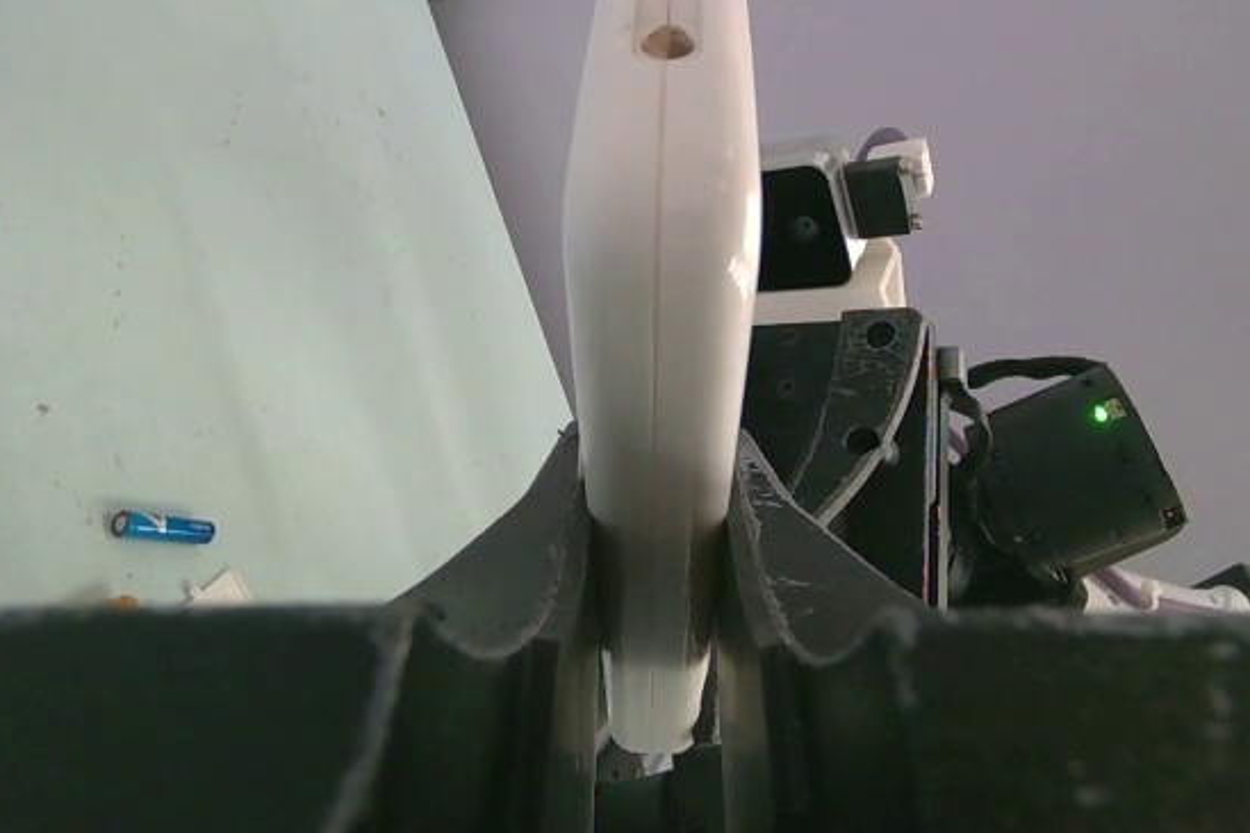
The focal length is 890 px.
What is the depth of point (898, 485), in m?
0.226
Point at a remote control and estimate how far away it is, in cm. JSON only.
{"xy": [663, 217], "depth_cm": 8.0}
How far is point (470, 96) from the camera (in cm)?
94.4
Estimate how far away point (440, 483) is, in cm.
59.0
